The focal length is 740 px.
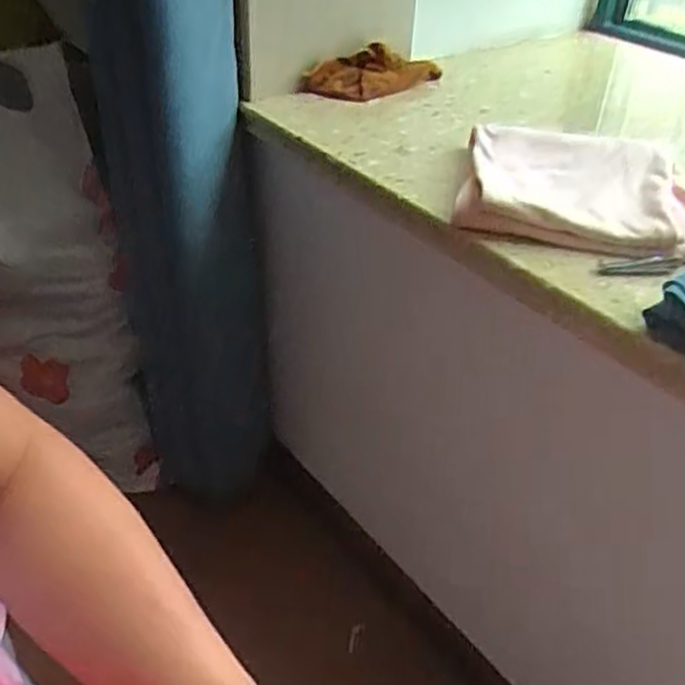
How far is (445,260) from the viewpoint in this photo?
2.579 feet

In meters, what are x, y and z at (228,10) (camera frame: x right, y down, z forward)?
(-0.146, -0.425, 0.952)

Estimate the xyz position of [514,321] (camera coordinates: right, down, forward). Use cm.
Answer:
(17.7, -2.1, 76.2)

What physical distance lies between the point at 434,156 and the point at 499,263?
227 mm

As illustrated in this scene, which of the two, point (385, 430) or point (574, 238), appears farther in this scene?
point (385, 430)

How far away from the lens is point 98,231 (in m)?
1.054

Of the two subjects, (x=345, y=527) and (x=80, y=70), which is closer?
(x=80, y=70)

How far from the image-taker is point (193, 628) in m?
0.376

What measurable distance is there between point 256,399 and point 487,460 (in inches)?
16.73

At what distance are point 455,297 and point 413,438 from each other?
310mm

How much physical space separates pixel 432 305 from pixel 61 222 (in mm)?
535

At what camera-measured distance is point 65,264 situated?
3.468ft

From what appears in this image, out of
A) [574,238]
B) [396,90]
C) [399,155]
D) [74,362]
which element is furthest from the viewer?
[74,362]

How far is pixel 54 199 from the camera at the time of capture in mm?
1023

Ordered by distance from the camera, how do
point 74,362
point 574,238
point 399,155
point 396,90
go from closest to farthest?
1. point 574,238
2. point 399,155
3. point 396,90
4. point 74,362

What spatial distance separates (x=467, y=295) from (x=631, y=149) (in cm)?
22.2

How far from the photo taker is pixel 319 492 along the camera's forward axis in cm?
123.2

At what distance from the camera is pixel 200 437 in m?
1.253

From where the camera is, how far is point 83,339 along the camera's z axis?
114.5 cm

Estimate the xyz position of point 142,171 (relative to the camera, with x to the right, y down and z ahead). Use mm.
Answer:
(-272, -233, 1014)

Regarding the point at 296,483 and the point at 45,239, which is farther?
the point at 296,483

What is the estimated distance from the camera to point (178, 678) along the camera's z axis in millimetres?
363

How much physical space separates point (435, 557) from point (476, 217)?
61.7 cm
